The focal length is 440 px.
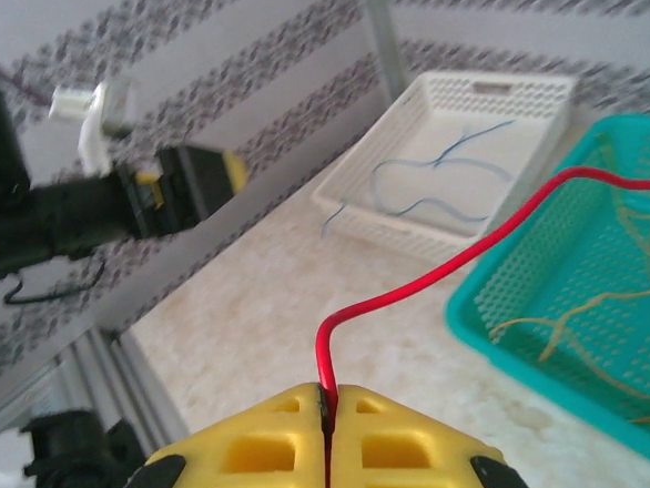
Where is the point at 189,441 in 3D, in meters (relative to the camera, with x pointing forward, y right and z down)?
(0.068, -0.021, 0.031)

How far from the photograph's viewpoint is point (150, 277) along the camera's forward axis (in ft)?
2.48

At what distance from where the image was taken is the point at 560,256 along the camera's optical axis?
0.51 meters

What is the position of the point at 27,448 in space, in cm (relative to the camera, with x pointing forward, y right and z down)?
(39.3, -27.0, 18.5)

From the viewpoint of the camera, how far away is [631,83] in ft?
1.85

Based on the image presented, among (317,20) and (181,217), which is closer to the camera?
(181,217)

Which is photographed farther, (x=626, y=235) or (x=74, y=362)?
(x=74, y=362)

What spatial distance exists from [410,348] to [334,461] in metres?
0.47

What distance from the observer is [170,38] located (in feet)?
2.03

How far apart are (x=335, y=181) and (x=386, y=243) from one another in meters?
0.12

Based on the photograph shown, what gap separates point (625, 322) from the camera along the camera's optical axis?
44.4 cm

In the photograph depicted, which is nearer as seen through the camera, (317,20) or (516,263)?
(516,263)

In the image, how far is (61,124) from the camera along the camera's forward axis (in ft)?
1.91

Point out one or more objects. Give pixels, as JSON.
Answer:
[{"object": "teal plastic mesh basket", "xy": [549, 355]}, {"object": "thin red wire", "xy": [439, 271]}]

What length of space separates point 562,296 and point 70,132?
65.8 centimetres

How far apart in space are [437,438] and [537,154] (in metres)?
0.57

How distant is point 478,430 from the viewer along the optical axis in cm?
42.6

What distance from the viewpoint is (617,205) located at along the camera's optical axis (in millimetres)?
532
